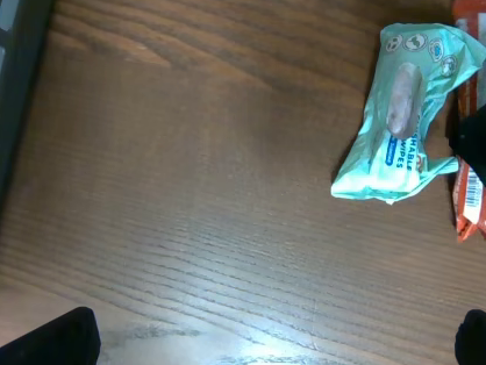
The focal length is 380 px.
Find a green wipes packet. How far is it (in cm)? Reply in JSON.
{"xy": [430, 57], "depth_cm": 22.2}
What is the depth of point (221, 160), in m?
0.269
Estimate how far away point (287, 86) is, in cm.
26.6
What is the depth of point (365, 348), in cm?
27.5
